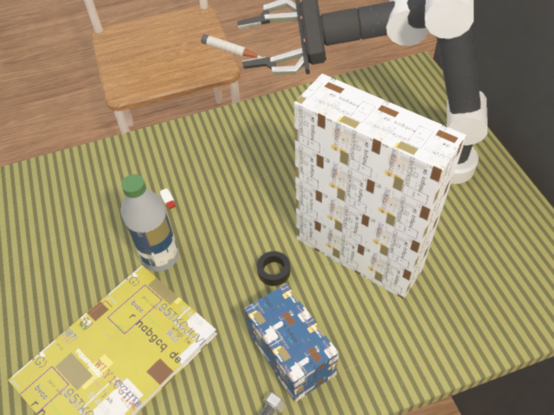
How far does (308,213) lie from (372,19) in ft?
0.938

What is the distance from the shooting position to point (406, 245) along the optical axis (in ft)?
2.420

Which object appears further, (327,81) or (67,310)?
(67,310)

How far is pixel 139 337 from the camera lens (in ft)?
2.626

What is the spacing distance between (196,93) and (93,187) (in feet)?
5.115

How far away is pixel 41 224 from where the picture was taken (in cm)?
94.1

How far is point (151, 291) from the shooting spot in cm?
84.2

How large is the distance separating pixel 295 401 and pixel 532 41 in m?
0.648

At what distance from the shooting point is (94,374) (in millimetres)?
771

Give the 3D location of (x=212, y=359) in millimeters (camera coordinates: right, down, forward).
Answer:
(-89, 209, 794)

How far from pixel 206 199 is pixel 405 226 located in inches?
14.71

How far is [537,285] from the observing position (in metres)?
0.842

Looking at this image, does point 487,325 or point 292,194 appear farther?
point 292,194

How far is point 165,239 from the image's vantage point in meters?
0.832

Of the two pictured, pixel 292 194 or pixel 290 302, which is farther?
pixel 292 194

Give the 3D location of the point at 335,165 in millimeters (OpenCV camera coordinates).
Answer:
(72, -52, 708)

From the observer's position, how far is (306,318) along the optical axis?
0.741 m
